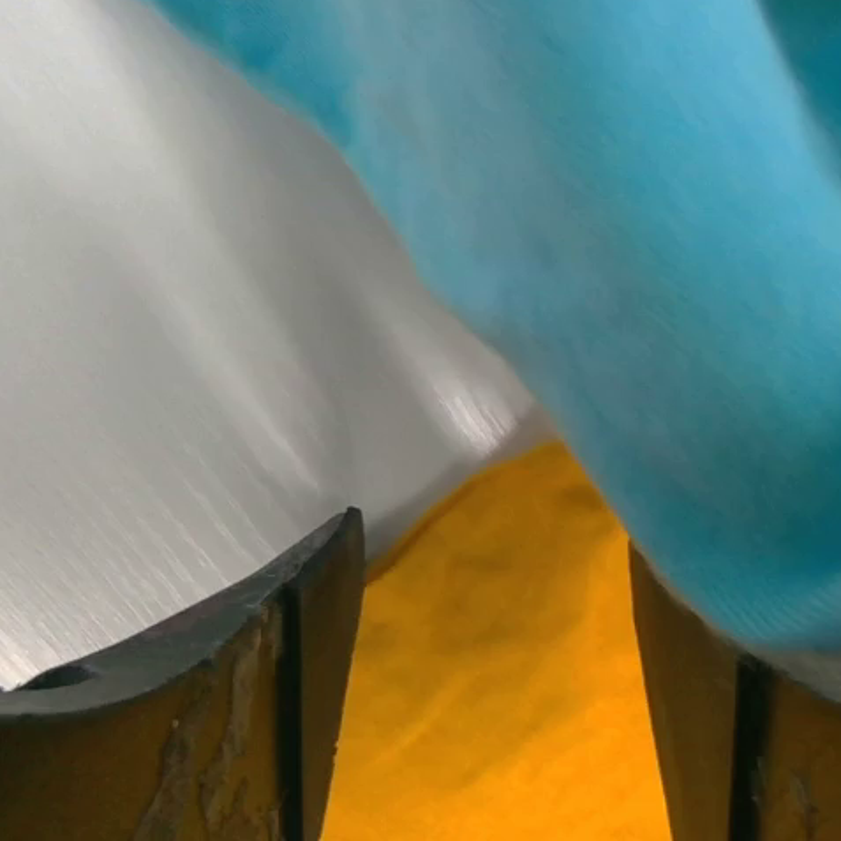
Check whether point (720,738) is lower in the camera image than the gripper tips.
yes
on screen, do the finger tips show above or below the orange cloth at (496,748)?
above
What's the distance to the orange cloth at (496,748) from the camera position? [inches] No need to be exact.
6 in
